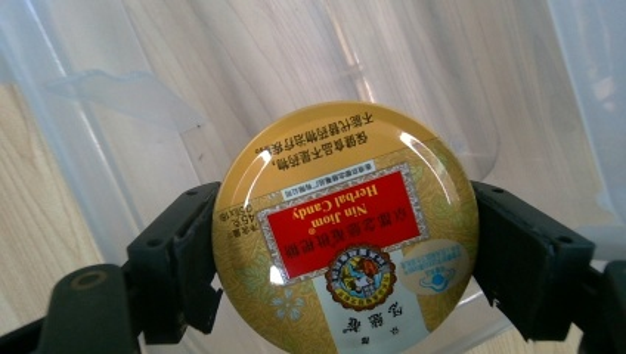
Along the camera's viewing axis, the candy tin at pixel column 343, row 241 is 8 cm out.
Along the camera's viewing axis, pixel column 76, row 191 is 16 cm out.
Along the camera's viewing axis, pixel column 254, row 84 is 17 cm out.
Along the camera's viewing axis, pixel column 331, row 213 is 8 cm out.
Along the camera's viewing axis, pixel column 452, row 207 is 8 cm out.
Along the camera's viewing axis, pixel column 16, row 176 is 16 cm out.
